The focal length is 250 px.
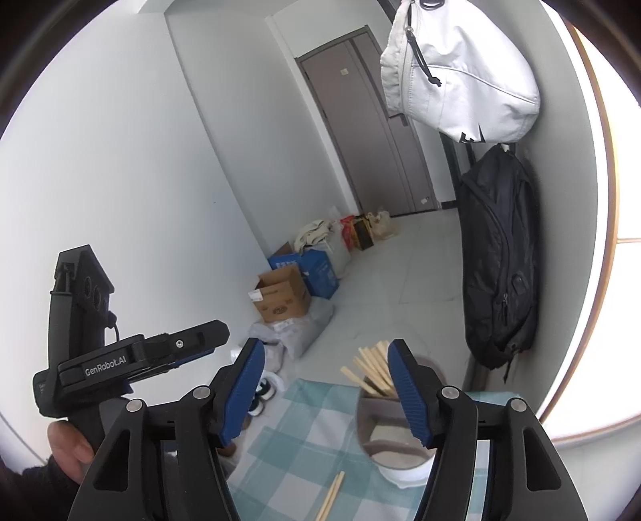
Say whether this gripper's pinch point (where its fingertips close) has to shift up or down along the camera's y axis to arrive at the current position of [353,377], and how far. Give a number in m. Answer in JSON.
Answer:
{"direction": "down", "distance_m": 0.077}

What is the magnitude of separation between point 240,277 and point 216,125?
96.6 centimetres

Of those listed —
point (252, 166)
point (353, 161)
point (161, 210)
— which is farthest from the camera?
point (353, 161)

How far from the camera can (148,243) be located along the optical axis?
2.876ft

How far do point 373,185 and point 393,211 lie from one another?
35.4 cm

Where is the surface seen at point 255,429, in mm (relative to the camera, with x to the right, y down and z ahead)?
(-312, 649, 890)

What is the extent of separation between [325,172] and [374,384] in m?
2.296

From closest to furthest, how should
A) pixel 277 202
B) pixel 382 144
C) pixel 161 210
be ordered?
pixel 161 210 → pixel 277 202 → pixel 382 144

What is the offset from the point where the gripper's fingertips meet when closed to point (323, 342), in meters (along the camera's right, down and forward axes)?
(-0.021, 0.292, 1.114)

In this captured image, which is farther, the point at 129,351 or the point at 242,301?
the point at 242,301

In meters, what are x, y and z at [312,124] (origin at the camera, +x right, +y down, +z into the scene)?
(-0.155, -1.531, 2.122)

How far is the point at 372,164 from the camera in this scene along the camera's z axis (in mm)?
2291

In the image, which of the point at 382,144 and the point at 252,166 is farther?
the point at 382,144

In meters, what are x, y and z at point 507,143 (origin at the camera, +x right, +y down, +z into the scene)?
(0.314, -0.236, 0.298)

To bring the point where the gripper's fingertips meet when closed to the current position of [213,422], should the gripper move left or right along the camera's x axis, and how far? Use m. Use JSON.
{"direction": "left", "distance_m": 0.041}

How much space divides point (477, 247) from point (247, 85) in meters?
1.968

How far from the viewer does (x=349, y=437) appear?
35.6cm

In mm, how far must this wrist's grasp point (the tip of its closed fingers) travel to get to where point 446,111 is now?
331

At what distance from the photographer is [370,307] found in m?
1.354

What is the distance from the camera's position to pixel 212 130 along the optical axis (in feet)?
3.866

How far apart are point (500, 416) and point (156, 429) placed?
0.416 ft

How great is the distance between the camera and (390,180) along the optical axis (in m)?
2.311

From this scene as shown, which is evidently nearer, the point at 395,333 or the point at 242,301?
the point at 395,333

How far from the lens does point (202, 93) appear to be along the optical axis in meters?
1.078

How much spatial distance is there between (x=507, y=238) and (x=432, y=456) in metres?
0.319

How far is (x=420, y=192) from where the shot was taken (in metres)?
2.249

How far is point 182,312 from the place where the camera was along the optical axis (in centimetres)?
101.2
